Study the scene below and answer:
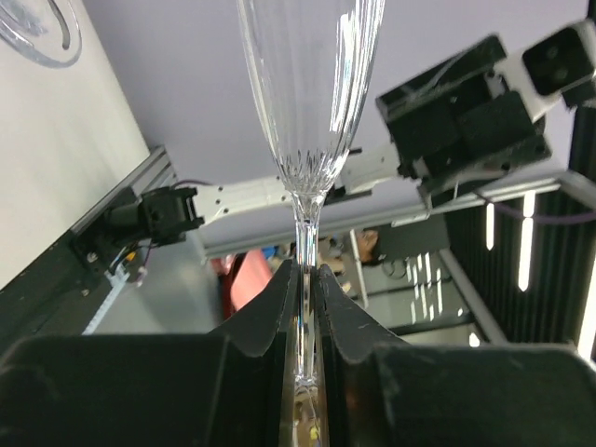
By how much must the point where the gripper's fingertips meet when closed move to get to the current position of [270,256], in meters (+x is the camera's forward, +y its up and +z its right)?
(1.176, -0.099, -0.118)

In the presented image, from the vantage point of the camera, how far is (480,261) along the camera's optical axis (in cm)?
411.5

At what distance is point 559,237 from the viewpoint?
2735 mm

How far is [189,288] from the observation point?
0.83 meters

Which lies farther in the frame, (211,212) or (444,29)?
(444,29)

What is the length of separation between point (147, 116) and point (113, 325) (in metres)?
0.47

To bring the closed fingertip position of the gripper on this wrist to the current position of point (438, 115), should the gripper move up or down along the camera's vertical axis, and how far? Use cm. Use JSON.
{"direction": "up", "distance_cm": 10.4}

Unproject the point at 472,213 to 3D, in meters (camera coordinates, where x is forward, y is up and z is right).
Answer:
(4.293, 0.123, 2.013)

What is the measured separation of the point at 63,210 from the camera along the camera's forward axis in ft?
1.64

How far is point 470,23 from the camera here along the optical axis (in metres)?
0.71

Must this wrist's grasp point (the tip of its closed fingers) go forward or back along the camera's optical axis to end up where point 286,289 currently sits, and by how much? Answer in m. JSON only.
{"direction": "back", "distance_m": 0.039}

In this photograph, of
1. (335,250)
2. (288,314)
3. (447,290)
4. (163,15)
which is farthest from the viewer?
(447,290)

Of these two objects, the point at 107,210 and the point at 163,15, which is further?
the point at 163,15

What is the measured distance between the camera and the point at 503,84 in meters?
0.28

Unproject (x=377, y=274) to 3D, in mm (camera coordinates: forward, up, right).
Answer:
(4945, -681, 1016)

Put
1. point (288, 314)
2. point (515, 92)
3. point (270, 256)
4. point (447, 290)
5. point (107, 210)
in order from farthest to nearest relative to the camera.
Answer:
point (447, 290) → point (270, 256) → point (107, 210) → point (515, 92) → point (288, 314)

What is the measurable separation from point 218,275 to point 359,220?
41.7cm

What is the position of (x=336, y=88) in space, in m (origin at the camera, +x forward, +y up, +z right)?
(0.104, 0.039, 0.010)

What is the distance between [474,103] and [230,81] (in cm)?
60.2

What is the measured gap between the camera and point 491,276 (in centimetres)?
388.2

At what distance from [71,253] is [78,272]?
2.8 centimetres

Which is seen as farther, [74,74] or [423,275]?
[423,275]

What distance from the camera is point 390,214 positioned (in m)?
0.93

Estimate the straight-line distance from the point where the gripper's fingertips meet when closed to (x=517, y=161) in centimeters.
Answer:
21.1

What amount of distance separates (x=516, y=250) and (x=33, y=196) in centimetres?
376.6

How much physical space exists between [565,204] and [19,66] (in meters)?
2.91

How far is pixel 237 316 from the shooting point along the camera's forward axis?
0.292 feet
